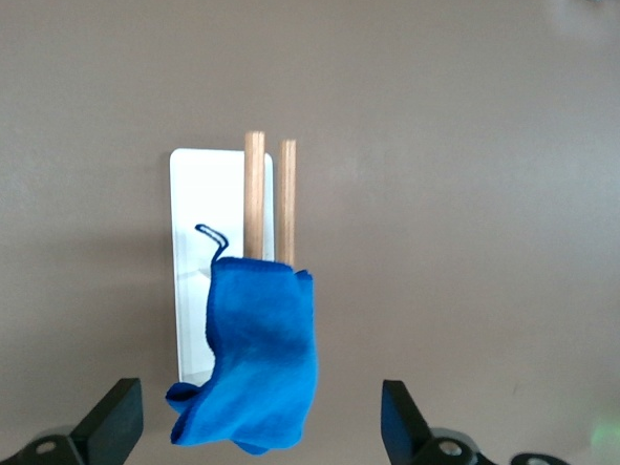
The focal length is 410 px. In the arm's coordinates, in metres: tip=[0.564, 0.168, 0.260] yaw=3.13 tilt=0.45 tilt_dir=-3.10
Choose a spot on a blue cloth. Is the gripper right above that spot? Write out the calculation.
Blue cloth: pixel (255, 401)
Going straight down, the gripper lands at: (161, 300)
Offset right in the image: about 0.038 m
Offset up in the image: about -0.050 m
Image right, in the arm's axes = (cos(yaw), sin(yaw)) = (cos(3.13), sin(3.13)) = (-1.000, 0.012)
Image up, in the arm's axes = (-sin(yaw), cos(yaw)) = (-0.012, -1.000)
Move = offset right * image right + offset up * image up = 0.038 * (-1.000, 0.012) + (-0.050) * (-0.012, -1.000) = (-0.037, 0.050) m
Goal = tip + move = (0.564, 0.168) + (-0.037, 0.050) = (0.527, 0.218) m
Length of the move = sqrt((-0.037)^2 + 0.050^2) = 0.062 m
Lined up (within 0.02 m)? 0.062 >= 0.02, so no
